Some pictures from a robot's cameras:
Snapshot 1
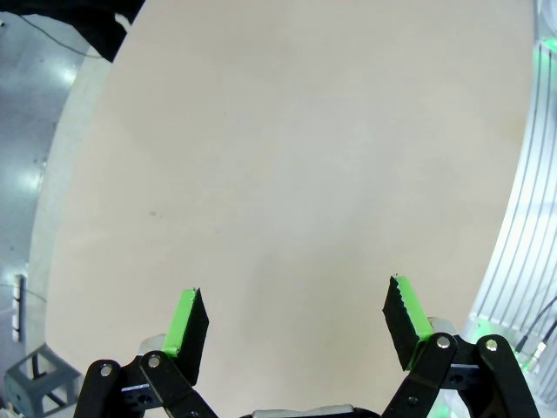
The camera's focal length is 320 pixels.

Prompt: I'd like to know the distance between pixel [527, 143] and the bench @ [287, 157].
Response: 48.2 cm

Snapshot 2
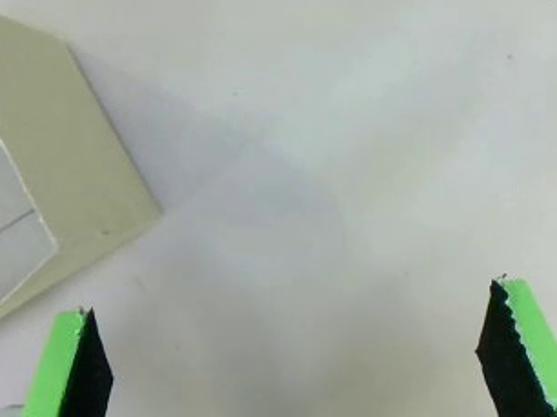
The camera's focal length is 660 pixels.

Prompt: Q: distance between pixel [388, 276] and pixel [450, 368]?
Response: 4.3 cm

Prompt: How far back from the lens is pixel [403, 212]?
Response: 23.6 cm

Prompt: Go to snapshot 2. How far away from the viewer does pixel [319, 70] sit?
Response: 23.7 cm

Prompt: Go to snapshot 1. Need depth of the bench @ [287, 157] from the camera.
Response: 37.4 cm

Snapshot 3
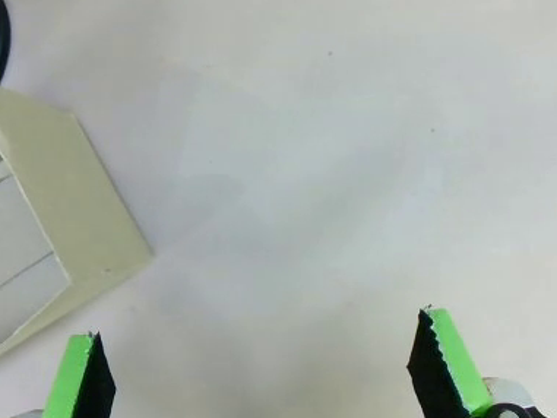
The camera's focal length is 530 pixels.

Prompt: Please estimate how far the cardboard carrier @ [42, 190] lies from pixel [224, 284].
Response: 10.2 cm

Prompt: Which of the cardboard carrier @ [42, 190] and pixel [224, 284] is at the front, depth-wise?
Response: The cardboard carrier @ [42, 190]

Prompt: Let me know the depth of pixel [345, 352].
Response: 23.5 cm

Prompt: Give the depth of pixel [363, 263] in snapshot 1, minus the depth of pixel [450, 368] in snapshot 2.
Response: 12.7 cm

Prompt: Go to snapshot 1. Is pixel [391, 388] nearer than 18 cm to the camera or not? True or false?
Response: False

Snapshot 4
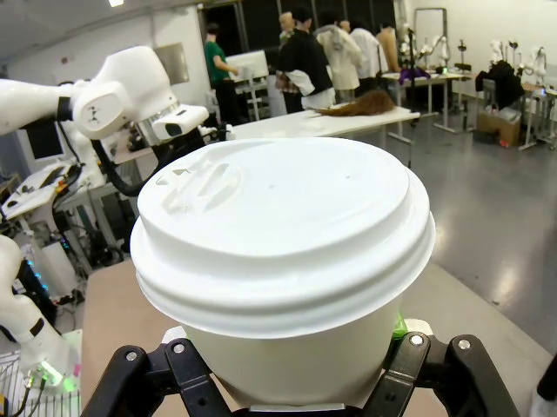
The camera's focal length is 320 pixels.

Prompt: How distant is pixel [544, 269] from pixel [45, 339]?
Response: 255.1 cm

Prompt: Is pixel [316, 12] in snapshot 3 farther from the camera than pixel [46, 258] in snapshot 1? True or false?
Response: False

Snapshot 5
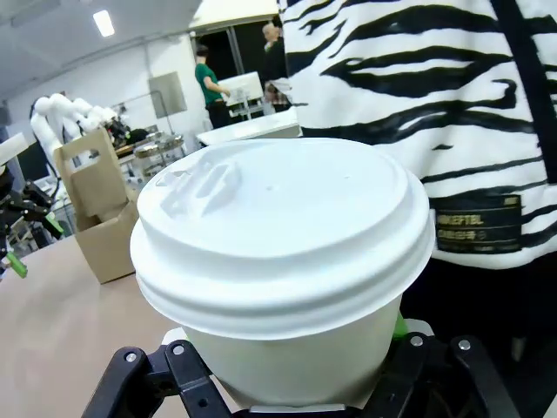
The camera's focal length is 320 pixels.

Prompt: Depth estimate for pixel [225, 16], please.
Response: 510.6 cm

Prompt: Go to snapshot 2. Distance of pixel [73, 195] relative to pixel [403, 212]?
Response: 11.7 cm

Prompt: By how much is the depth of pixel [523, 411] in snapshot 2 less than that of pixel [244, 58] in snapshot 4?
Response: 449.1 cm

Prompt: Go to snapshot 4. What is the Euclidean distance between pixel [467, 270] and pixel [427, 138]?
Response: 261.6 cm

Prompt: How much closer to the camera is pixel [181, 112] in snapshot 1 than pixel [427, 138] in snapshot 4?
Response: 342.5 cm

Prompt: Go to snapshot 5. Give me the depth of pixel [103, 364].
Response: 28.2 cm

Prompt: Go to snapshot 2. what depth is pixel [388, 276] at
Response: 23.7 cm

